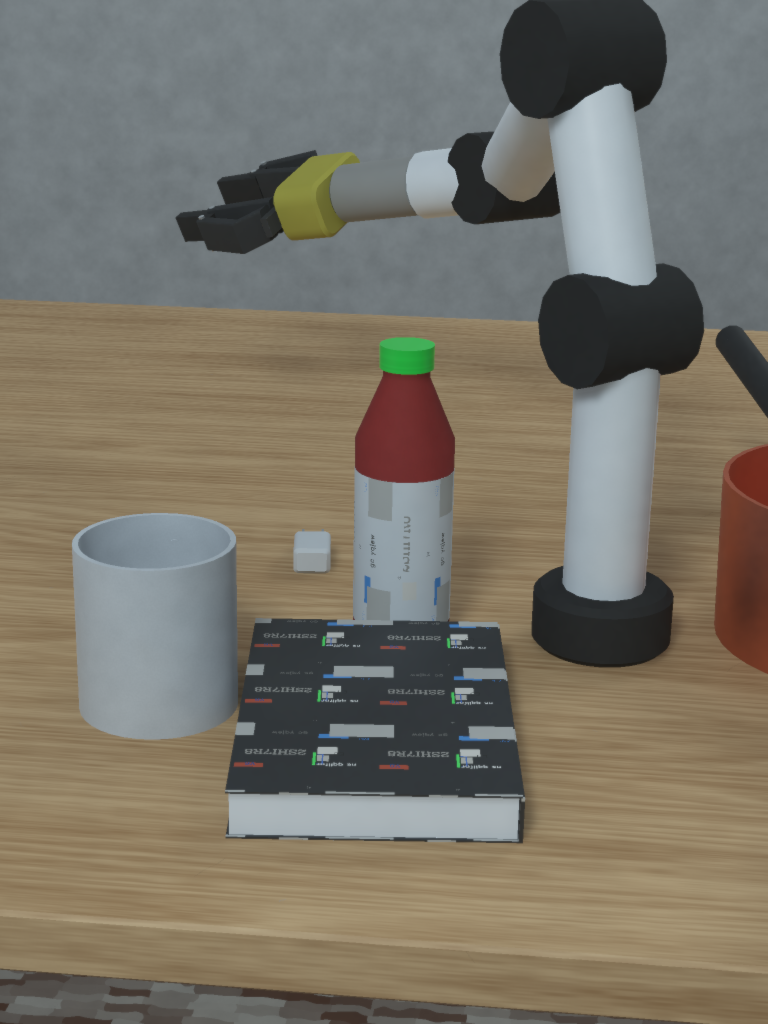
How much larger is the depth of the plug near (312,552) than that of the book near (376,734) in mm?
252mm

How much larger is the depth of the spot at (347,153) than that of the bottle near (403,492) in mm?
334mm

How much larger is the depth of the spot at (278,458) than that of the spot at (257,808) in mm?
526mm

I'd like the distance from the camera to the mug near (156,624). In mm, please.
869mm

